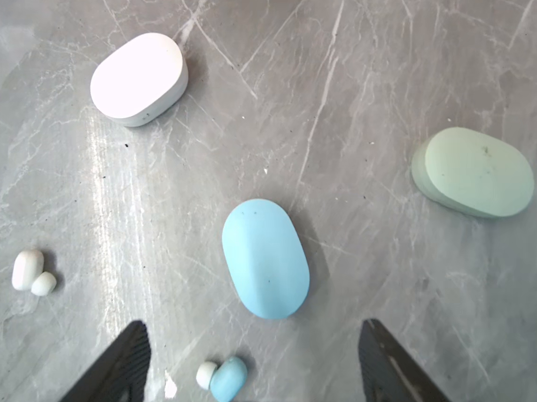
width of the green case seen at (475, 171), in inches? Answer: Probably around 1.7 inches.
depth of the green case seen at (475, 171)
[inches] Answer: The green case seen at (475, 171) sits about 6.7 inches away.
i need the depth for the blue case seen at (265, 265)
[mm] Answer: Its depth is about 166 millimetres.
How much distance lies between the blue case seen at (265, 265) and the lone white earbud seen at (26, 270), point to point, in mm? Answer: Roughly 136 millimetres in a straight line.
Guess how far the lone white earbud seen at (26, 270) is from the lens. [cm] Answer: That's 18.0 centimetres.
